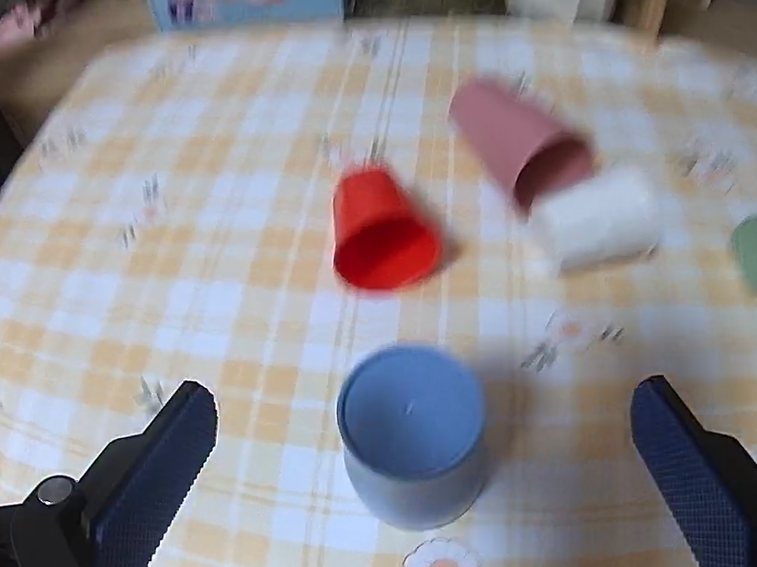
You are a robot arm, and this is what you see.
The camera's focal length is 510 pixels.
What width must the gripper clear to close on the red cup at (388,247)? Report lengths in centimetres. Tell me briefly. Approximately 6.2 cm.
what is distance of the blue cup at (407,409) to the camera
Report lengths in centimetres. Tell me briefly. Its depth is about 17.9 cm.
